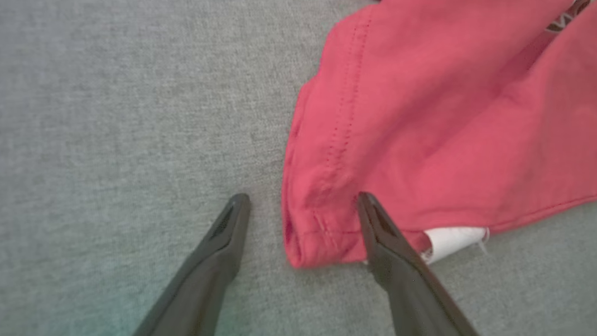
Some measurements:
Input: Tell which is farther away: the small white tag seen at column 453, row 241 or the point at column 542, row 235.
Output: The point at column 542, row 235.
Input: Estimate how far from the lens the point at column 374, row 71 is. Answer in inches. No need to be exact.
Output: About 4 inches.
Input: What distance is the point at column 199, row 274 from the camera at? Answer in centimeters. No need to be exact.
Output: About 7 centimeters.
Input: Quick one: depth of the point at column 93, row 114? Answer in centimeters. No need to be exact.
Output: About 9 centimeters.
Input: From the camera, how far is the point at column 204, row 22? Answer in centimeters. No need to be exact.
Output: About 11 centimeters.
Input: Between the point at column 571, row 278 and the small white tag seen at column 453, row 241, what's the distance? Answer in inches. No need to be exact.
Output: About 3 inches.
